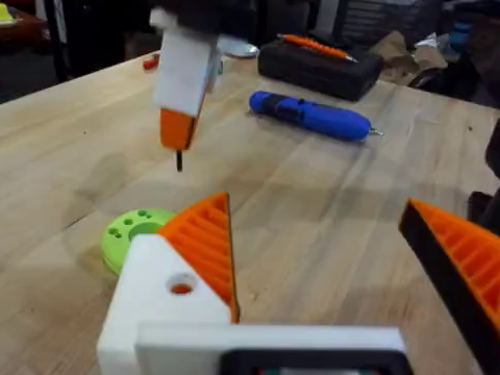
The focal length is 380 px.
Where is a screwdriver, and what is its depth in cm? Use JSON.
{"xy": [339, 123], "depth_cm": 60.2}
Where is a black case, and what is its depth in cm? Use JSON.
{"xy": [339, 77], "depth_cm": 74.3}
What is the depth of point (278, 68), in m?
0.804
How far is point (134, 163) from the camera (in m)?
0.517
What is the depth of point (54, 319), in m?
0.317
